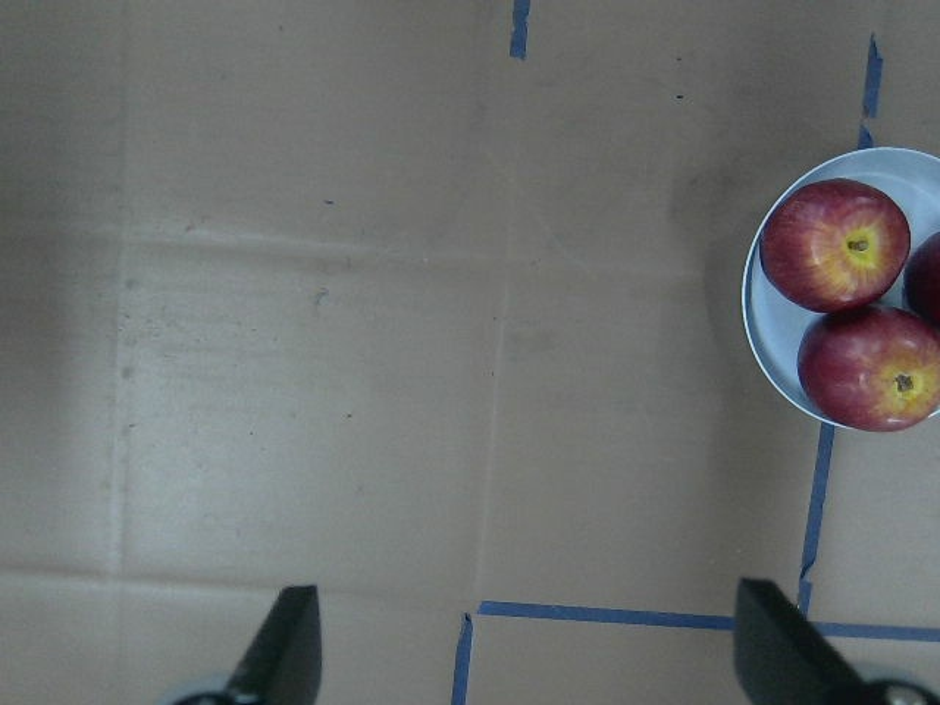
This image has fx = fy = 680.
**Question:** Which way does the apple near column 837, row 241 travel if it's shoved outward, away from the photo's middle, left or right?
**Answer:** right

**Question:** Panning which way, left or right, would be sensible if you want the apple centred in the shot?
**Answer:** right

